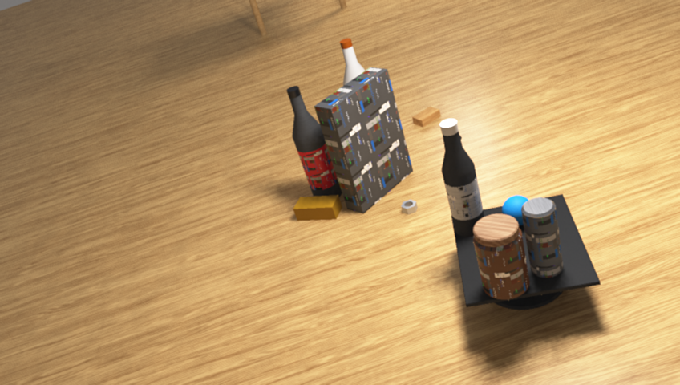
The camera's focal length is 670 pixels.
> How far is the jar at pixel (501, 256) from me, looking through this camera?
Approx. 3.4 ft
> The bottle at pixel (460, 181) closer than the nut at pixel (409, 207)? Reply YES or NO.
YES
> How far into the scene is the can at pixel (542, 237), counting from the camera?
Approx. 3.5 ft
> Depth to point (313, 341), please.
Approx. 4.2 ft
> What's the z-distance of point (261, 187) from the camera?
Approx. 6.0 ft
